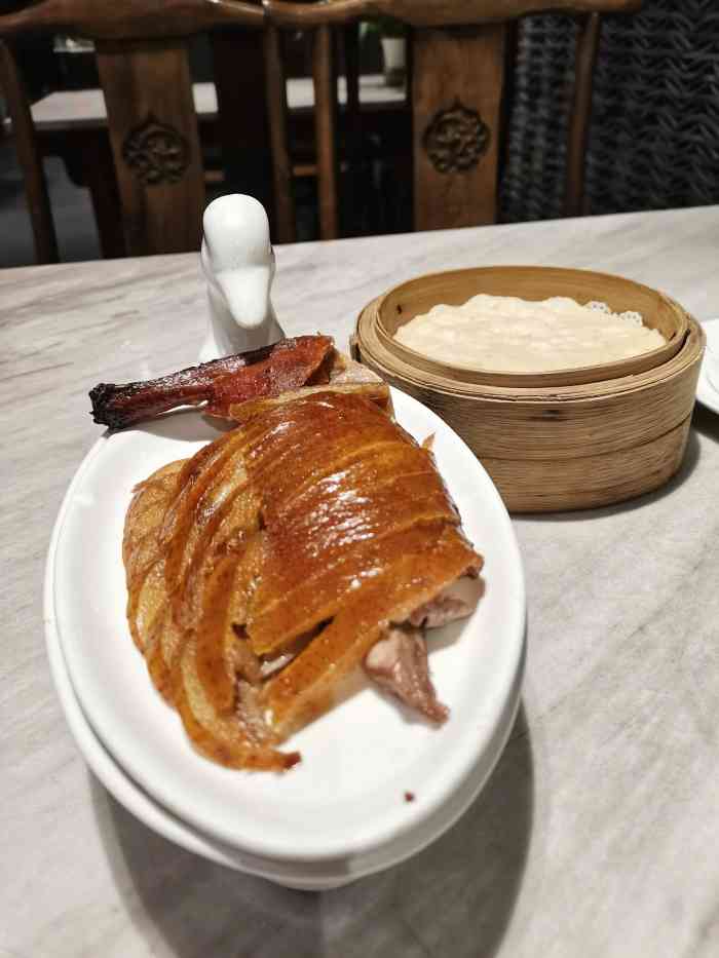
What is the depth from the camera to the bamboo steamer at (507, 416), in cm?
43.0
